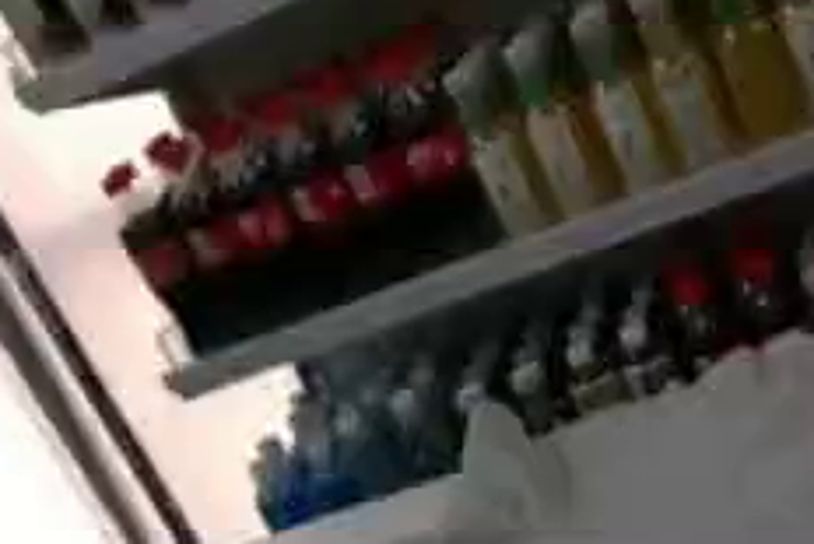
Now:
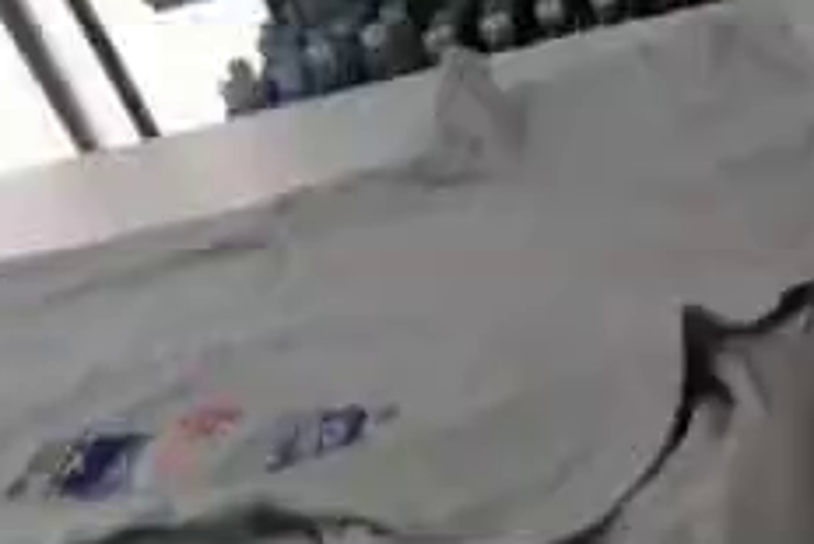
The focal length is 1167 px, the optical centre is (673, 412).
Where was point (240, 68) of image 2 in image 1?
[270, 446]
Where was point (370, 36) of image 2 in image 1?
[399, 402]
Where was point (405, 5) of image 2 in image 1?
[433, 364]
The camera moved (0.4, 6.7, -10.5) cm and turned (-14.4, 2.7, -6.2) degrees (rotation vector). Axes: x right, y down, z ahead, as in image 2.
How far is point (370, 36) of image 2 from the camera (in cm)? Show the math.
Same point in image 1: (399, 402)
Lens distortion: small
Without the rotation = (399, 402) rotated by (14.4, -2.7, 6.2) degrees = (348, 65)
Parallax in y = 65 - 36 = 29 px
Pixels from centre = 65 - 412 = -347 px
Depth = (focal length * move down - pixels from centre * move ahead) / parallax = (1167 * 6.7 - (-347) * (-10.5)) / 29 = (7818.9 - 3643.5) / 29 = 4175.4 / 29 = 144.0 cm
